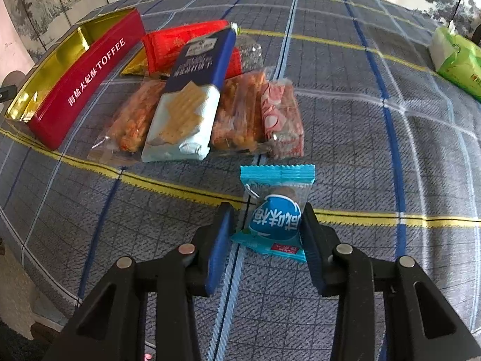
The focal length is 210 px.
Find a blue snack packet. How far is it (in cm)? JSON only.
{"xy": [281, 189], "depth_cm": 11.4}
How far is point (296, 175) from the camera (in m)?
0.120
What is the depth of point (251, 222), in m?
0.103
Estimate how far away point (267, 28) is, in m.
0.256
